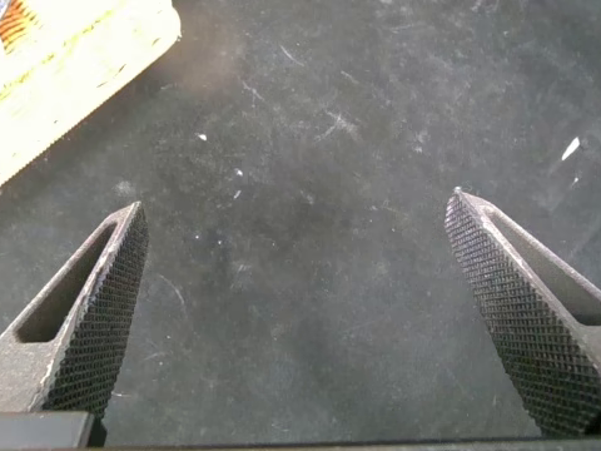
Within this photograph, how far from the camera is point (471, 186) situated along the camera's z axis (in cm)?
29.0

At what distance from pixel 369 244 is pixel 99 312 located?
0.666 ft

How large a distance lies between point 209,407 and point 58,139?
0.201 m

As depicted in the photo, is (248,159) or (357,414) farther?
(248,159)

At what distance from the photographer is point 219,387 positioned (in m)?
0.230

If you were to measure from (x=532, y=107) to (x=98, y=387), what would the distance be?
0.341 meters

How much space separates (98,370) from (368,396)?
18.9 cm

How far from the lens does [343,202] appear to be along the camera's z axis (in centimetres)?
27.4

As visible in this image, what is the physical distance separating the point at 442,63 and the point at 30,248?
0.321m

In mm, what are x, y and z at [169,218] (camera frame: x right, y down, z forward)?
(-85, -4, 255)

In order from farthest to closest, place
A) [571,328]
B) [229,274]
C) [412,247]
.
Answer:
[412,247]
[229,274]
[571,328]

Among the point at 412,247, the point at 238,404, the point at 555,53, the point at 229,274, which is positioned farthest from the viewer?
the point at 555,53

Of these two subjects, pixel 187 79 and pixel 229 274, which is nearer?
pixel 229 274

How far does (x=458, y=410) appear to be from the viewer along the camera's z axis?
0.245 meters

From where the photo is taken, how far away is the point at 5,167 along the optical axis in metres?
0.240

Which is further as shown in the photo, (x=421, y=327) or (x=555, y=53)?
(x=555, y=53)

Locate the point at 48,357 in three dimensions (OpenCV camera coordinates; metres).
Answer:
(-0.046, 0.024, 0.070)

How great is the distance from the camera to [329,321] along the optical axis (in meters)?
0.250

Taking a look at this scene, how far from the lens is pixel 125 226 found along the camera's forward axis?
10.5cm

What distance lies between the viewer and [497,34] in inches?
13.18

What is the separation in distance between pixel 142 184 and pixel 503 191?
24.7 centimetres

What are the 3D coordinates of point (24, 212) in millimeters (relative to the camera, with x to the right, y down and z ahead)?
(-177, -8, 243)

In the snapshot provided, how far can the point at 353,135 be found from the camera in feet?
0.954
